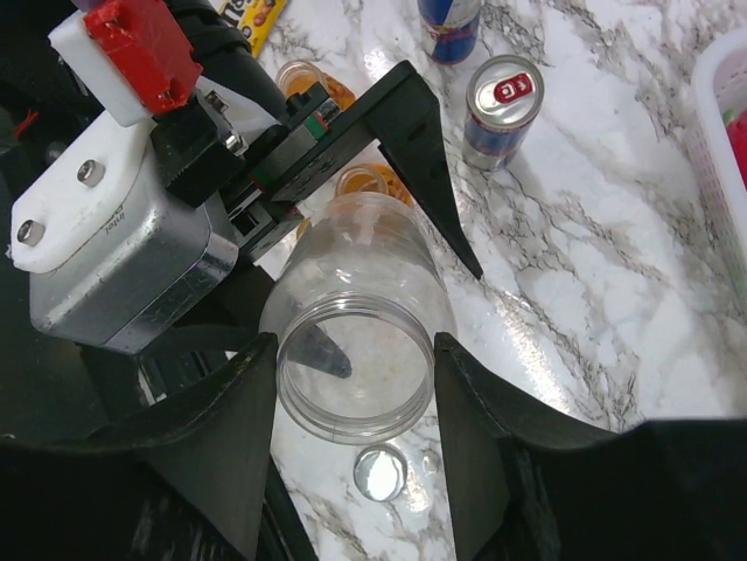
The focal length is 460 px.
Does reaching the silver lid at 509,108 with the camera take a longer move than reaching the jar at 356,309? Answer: Yes
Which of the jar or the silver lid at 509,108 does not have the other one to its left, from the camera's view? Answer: The jar
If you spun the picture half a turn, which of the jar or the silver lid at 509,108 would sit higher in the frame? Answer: The jar
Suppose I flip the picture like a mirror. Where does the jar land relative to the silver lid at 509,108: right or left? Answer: Right
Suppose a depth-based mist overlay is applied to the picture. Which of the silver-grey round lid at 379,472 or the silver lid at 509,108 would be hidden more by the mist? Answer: The silver-grey round lid
